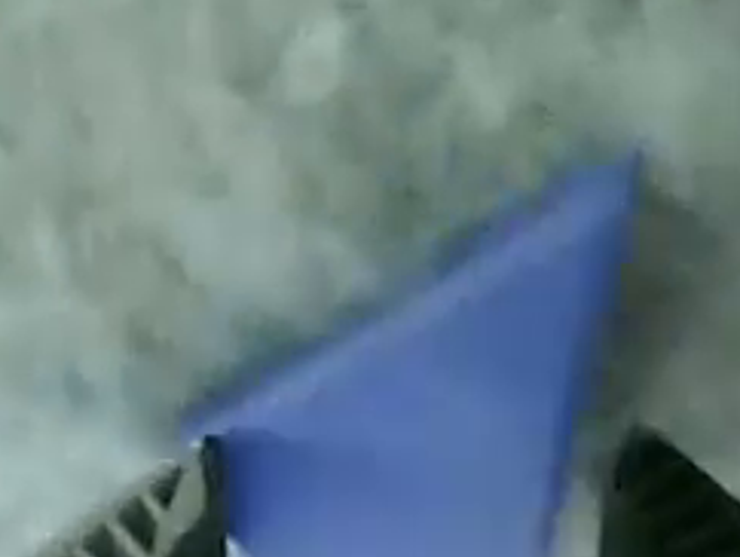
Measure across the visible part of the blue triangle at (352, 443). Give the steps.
True size ~ 3.2 cm
Endpoints: (204, 407), (561, 494)
Size in pixels = sqrt((561 - 204)**2 + (494 - 407)**2) = 367 px
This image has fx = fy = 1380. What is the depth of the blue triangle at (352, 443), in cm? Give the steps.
Depth = focal length * true size / size in pixels = 1380 * 3.2 / 367 = 12.0 cm
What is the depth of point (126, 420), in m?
0.124
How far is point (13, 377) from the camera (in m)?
0.123
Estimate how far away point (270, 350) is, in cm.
12.1
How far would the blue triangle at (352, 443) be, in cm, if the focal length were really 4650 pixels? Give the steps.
Depth = focal length * true size / size in pixels = 4650 * 3.2 / 367 = 40.5 cm
